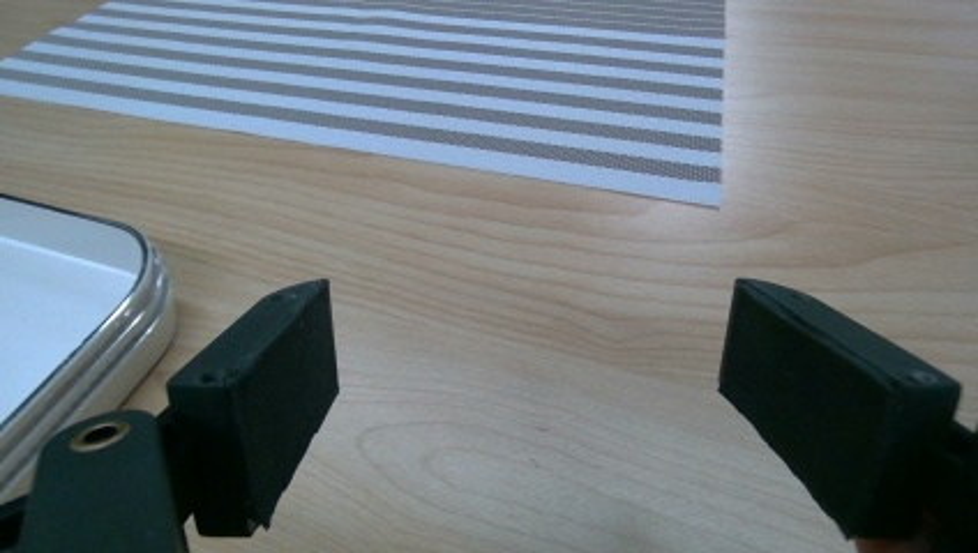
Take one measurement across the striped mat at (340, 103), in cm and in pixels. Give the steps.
Actual size: about 37.3 cm
Opposite edges: (54, 103), (720, 103)
Size in the image = 720 - 54 = 666 px
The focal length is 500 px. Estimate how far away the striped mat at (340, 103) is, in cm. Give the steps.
Depth = focal length * actual size / size in the image = 500 * 37.3 / 666 = 28.0 cm
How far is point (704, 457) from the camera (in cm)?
14.1
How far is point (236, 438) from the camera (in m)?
0.063
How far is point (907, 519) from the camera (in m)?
0.064
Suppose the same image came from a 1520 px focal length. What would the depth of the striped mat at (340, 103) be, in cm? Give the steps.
Depth = focal length * actual size / size in the image = 1520 * 37.3 / 666 = 85.1 cm
